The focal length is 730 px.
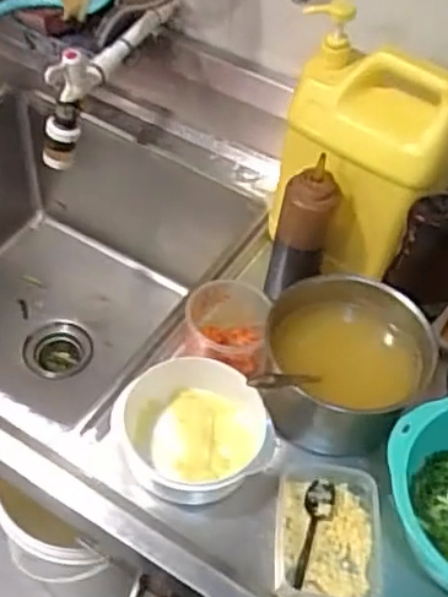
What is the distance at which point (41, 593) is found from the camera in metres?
1.413

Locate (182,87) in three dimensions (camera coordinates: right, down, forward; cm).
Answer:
(-6.5, -31.9, 113.2)

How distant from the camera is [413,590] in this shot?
2.427ft

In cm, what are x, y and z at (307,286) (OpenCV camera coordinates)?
(9.4, -1.3, 84.2)

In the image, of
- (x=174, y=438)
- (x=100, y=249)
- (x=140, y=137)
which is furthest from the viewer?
(x=100, y=249)

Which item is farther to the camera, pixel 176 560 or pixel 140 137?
pixel 140 137

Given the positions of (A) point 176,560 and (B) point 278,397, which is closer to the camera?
(A) point 176,560

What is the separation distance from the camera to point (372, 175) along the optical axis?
0.849 m

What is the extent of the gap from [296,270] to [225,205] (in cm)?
25.1

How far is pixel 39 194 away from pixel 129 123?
0.981ft

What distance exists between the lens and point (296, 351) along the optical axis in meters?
0.860

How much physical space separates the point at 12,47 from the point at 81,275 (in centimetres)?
40.1

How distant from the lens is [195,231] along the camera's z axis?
47.99 inches

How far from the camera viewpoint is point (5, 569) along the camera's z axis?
1442 millimetres

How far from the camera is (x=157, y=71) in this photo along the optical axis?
1.135 meters

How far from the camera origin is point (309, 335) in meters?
0.853

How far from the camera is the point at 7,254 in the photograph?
4.457 feet

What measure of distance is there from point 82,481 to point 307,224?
1.245 ft

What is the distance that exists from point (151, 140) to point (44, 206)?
0.356 meters

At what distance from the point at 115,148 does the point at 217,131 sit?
6.56 inches

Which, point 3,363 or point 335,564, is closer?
point 335,564

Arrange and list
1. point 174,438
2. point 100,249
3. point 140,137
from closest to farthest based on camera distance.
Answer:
point 174,438 → point 140,137 → point 100,249

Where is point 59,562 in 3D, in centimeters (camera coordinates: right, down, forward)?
(-26.7, 42.8, 115.2)
